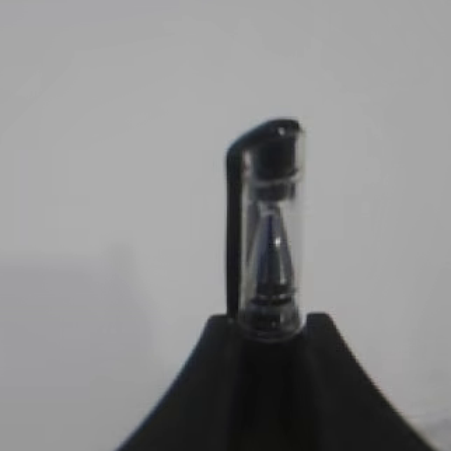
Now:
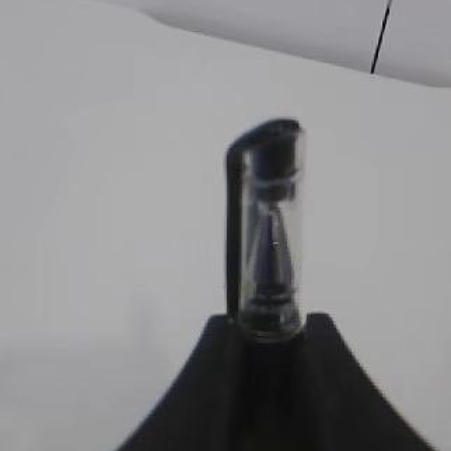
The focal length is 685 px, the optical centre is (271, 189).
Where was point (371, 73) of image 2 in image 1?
out of view
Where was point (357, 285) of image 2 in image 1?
[211, 159]
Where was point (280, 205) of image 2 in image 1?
moved
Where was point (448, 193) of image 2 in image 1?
[302, 54]
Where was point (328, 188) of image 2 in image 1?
[176, 64]
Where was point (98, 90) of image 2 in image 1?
out of view
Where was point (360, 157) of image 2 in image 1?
[210, 27]
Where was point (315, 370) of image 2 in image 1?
on the gripper
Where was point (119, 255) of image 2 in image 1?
out of view
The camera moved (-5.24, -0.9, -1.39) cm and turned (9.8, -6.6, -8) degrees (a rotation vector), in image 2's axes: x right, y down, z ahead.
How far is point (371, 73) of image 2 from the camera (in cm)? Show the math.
Match in image 1: out of view, so can't triangulate
Depth by eye ≈ 78.2 cm
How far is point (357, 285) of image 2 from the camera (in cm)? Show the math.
Match in image 1: (211, 159)
Lens distortion: small
Without the rotation = (211, 159) rotated by (-9.8, 6.6, 8) degrees = (286, 274)
Parallax in x = 286 - 357 = -71 px
Pixels from centre = 286 - 271 = 15 px
Depth = (focal length · move right - pixels from centre · move ahead) / parallax = (685 · (-5.24) - 15 · (-1.39)) / (-71) = (-3589.4 - (-20.85)) / (-71) = -3568.55 / (-71) = 50.3 cm
